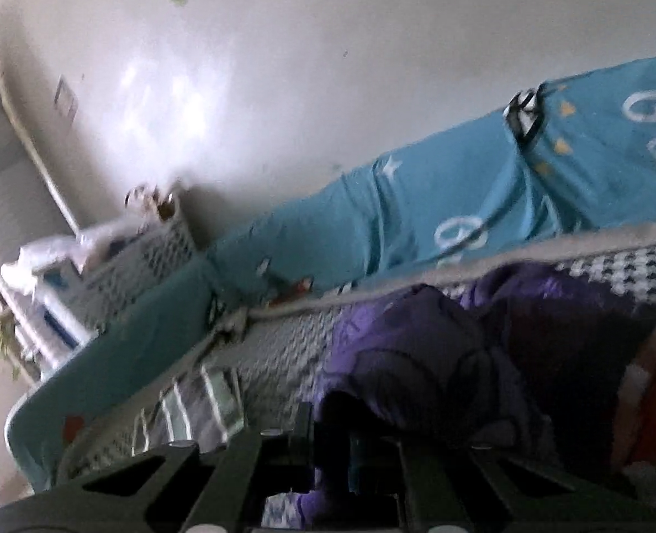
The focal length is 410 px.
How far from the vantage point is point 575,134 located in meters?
0.373

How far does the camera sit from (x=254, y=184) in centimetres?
84.5

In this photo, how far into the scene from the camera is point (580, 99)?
362 millimetres

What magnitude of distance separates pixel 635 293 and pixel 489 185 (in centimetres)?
22.7

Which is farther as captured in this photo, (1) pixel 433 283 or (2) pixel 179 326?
(2) pixel 179 326

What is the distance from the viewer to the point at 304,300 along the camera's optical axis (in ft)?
2.286

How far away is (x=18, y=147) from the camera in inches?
50.55

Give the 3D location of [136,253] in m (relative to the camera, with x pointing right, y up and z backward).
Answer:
(-0.432, 0.039, -0.866)

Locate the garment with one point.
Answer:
[412, 343]

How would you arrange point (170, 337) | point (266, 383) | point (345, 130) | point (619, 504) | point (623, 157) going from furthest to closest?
point (170, 337), point (345, 130), point (266, 383), point (623, 157), point (619, 504)

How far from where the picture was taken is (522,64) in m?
0.455

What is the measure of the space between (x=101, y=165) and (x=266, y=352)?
94.9 centimetres

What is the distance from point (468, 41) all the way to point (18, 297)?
151.0cm

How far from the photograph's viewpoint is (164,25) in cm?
74.5

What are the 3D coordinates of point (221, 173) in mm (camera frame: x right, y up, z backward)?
(-235, 211, -883)

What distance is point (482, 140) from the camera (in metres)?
0.457

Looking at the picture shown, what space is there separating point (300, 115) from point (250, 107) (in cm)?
11.6

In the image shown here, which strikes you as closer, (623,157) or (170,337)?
(623,157)
